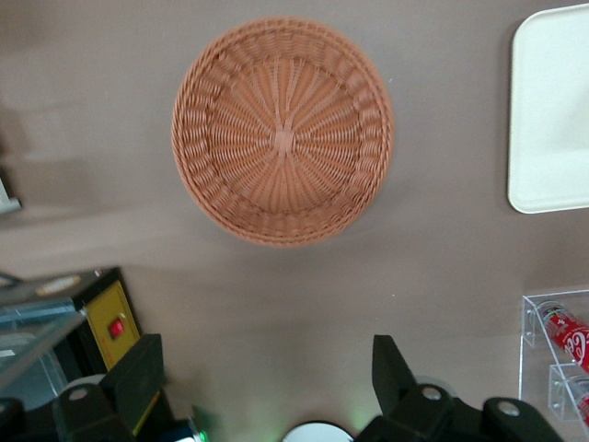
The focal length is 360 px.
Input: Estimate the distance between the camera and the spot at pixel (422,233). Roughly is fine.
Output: Its depth is about 547 mm.
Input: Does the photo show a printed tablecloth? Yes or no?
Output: no
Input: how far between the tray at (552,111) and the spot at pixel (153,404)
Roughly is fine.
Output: They're about 800 mm apart.
